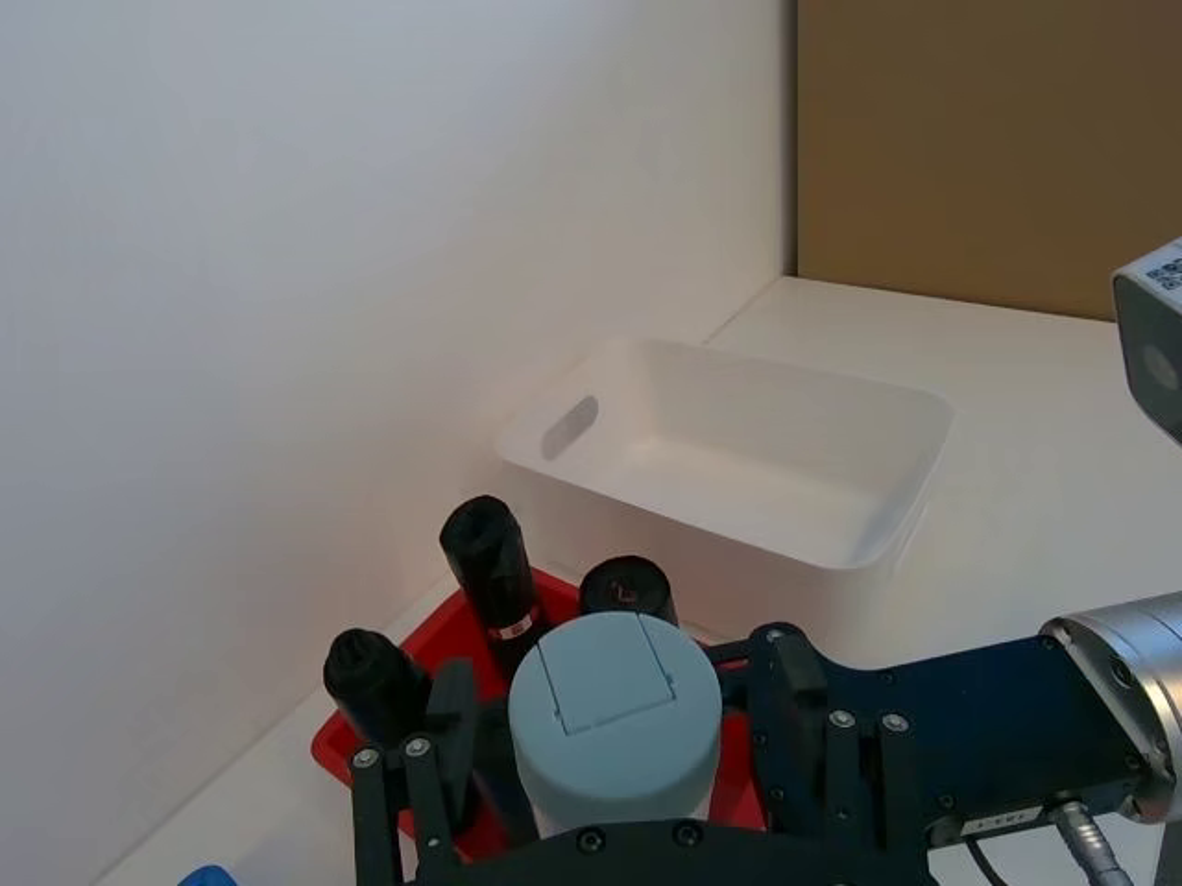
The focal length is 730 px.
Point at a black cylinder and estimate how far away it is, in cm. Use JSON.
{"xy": [630, 582], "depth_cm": 36.0}
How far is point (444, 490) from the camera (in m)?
0.598
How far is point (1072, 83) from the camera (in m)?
0.704
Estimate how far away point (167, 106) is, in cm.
37.2
